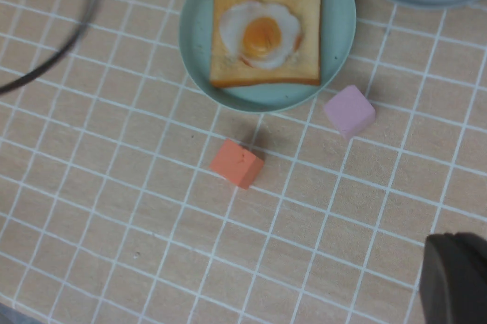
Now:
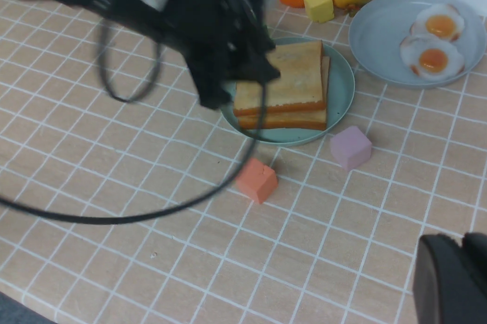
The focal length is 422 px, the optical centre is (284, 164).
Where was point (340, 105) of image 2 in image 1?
[335, 46]
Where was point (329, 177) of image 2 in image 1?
[325, 150]
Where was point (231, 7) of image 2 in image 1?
moved
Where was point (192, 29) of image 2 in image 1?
moved
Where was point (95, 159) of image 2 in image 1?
[52, 141]
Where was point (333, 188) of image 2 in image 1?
[330, 164]
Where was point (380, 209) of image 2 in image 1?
[388, 188]
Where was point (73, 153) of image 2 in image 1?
[27, 134]
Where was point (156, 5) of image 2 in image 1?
moved
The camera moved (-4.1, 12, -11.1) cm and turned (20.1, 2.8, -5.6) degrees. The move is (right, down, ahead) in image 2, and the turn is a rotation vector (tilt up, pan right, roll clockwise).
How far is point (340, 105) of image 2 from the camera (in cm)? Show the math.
Same point in image 1: (335, 46)
Lens distortion: small
With the camera's turn undone = (335, 46) rotated by (-20.1, -2.8, 5.6) degrees = (316, 201)
Parallax in y = 201 - 105 = 96 px
Pixels from centre = 201 - 164 = 37 px
Depth = (focal length × move down - pixels from centre × move ahead) / parallax = (422 × 12 - 37 × (-11.1)) / 96 = (5064 - (-410.7)) / 96 = 5474.7 / 96 = 57.0 cm
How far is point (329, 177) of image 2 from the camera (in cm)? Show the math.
Same point in image 1: (325, 150)
Lens distortion: small
With the camera's turn undone = (325, 150) rotated by (-20.1, -2.8, 5.6) degrees = (299, 306)
Parallax in y = 306 - 177 = 129 px
Pixels from centre = 306 - 164 = 142 px
Depth = (focal length × move down - pixels from centre × move ahead) / parallax = (422 × 12 - 142 × (-11.1)) / 129 = (5064 - (-1576.2)) / 129 = 6640.2 / 129 = 51.5 cm
